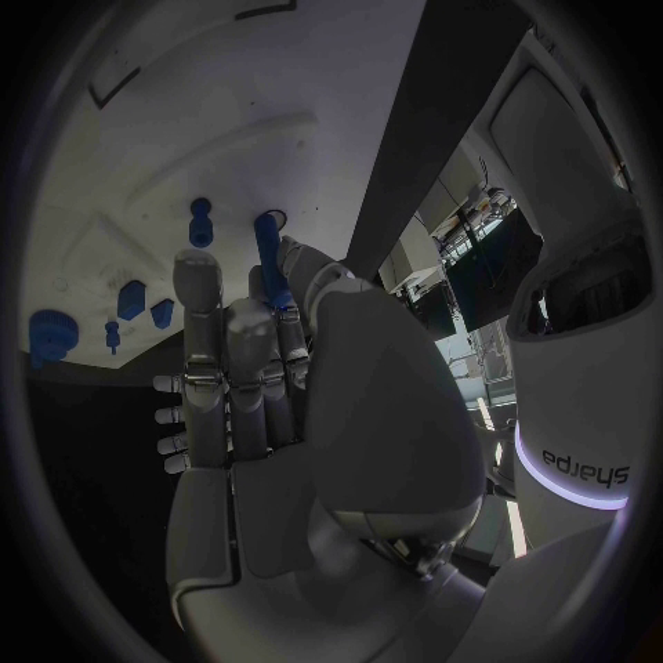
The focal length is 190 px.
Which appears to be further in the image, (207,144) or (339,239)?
(339,239)

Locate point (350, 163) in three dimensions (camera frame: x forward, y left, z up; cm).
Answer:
(11.3, -1.6, 9.4)

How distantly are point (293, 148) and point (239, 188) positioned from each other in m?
0.036

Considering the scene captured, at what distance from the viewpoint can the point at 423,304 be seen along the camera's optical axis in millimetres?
1586

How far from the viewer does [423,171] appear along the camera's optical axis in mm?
143

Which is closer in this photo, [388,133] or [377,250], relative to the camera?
[388,133]

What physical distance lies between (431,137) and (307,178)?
107mm

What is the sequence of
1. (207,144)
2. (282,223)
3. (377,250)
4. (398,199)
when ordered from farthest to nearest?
(377,250) → (398,199) → (282,223) → (207,144)

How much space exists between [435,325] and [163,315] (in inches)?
69.76

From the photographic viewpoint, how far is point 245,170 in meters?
0.081

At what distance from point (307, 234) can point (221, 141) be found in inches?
4.09

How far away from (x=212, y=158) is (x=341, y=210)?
116 millimetres

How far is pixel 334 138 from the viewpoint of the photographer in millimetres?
90

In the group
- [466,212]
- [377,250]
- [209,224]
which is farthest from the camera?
[466,212]

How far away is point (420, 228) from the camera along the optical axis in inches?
57.79

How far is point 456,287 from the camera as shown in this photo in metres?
0.976

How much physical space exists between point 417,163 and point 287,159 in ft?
0.392

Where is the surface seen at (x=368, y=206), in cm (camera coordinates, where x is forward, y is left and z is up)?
(16.7, -3.9, 9.6)

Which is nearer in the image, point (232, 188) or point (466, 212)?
point (232, 188)

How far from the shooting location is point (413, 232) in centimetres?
141.1

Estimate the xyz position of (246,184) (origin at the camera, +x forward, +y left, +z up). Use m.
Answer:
(0.089, 0.047, 0.067)

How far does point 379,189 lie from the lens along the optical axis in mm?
150

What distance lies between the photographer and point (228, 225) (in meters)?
0.108
